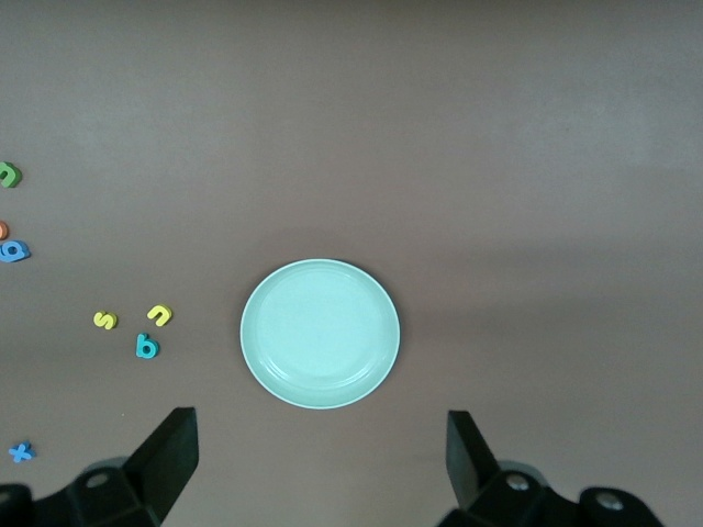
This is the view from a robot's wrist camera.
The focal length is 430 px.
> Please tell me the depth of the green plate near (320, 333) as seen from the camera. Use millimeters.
Roughly 551 mm.
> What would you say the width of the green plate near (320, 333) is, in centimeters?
Around 19.9 cm across.
